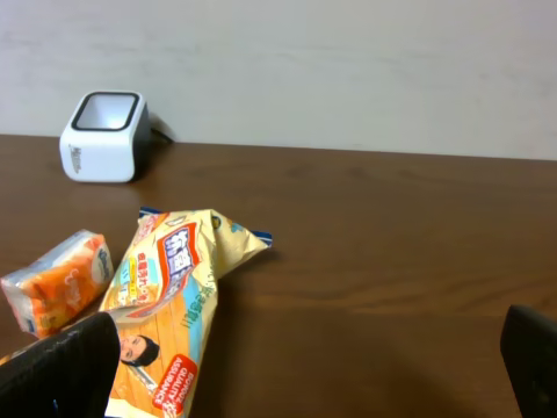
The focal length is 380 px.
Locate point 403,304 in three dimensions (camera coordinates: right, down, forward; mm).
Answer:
(109, 83, 321)

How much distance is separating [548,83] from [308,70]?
35.8cm

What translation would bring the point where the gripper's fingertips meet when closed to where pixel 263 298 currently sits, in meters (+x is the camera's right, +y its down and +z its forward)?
(-0.018, 0.043, 0.233)

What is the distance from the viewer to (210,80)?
0.556 metres

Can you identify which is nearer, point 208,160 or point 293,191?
point 293,191

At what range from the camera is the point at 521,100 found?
54.4 centimetres

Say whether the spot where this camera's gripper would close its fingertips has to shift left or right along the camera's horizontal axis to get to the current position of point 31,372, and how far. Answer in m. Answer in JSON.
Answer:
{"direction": "left", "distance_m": 0.050}

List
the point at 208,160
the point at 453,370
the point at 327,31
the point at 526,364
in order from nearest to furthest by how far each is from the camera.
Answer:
the point at 526,364, the point at 453,370, the point at 327,31, the point at 208,160

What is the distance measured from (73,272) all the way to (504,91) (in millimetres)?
595

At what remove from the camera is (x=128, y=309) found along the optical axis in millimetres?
250

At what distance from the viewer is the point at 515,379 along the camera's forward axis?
86 mm

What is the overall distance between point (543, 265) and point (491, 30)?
0.334 m

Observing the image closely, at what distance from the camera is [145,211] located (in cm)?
34.7

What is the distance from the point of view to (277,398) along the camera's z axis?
250mm

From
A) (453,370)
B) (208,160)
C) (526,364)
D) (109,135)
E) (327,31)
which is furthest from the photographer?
(208,160)

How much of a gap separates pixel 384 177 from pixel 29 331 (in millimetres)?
432

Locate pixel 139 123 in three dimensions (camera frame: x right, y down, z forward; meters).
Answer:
(-0.179, -0.111, 0.499)

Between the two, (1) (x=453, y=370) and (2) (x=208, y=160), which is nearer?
(1) (x=453, y=370)

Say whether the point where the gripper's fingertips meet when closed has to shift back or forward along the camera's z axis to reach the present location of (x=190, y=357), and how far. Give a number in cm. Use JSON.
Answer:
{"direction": "forward", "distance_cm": 11.3}

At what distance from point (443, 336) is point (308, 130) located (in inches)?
15.04

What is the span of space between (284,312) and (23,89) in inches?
21.02

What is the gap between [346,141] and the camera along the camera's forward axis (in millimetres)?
594

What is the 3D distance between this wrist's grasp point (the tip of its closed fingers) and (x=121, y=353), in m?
0.140

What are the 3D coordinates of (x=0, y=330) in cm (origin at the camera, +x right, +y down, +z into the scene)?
(-21.1, 9.3, 30.0)

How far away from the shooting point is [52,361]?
75 mm

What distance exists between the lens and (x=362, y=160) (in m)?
0.571

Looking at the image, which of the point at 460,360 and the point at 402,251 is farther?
the point at 402,251
